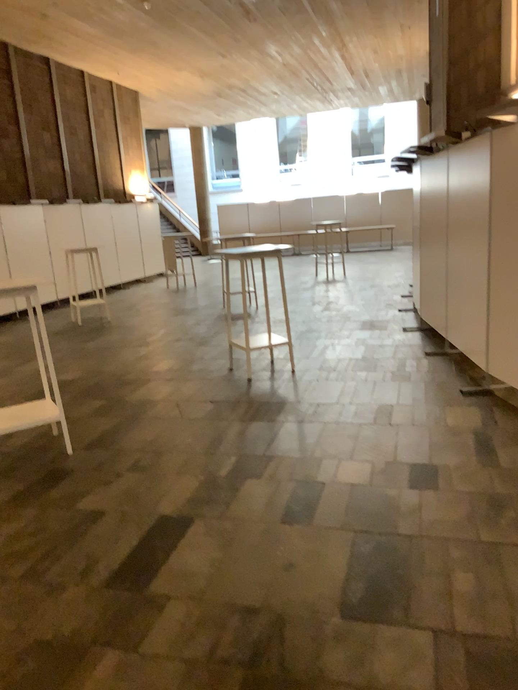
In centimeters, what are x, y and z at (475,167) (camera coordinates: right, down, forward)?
(169, -133, 448)

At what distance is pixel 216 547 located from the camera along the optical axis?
269 centimetres

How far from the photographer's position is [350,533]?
2725 mm

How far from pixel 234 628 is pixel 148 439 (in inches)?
83.5

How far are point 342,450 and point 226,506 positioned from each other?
0.96m

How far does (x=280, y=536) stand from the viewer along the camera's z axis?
2.74m

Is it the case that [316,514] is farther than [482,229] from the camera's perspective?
No

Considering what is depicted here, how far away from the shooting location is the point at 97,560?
8.74 feet

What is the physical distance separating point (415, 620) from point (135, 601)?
1112 millimetres

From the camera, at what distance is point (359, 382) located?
16.2 feet

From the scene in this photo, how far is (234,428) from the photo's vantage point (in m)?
4.20

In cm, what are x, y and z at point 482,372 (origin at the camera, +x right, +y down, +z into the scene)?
(181, 28, 461)

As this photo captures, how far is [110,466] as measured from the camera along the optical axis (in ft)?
12.2

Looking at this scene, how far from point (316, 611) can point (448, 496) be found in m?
1.14

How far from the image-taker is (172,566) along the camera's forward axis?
257 centimetres

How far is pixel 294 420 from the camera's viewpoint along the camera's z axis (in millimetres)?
4266

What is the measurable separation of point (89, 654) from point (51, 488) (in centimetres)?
156

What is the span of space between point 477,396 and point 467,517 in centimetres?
184

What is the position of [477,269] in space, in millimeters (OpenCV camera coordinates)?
(1745, -540, 4555)

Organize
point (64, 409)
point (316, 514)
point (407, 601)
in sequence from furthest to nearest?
point (64, 409) → point (316, 514) → point (407, 601)

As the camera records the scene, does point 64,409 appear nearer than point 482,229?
No

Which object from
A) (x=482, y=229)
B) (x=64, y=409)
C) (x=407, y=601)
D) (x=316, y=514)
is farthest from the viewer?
(x=64, y=409)
